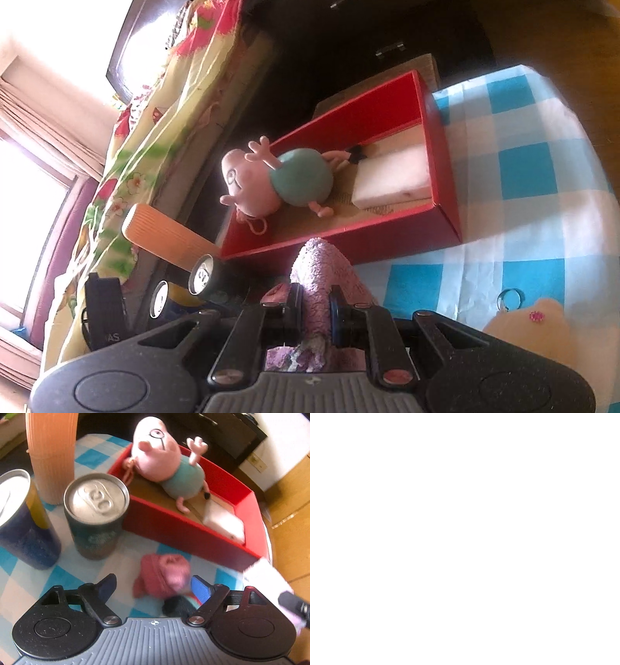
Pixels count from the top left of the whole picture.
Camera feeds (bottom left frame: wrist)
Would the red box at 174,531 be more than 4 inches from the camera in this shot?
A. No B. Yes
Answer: B. Yes
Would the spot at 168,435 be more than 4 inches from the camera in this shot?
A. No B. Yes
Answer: B. Yes
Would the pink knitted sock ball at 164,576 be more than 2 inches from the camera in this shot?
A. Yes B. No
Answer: A. Yes
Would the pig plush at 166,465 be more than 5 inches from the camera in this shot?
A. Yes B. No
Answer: A. Yes
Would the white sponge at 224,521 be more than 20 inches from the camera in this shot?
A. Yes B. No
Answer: B. No
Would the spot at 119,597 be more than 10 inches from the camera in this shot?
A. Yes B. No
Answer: B. No
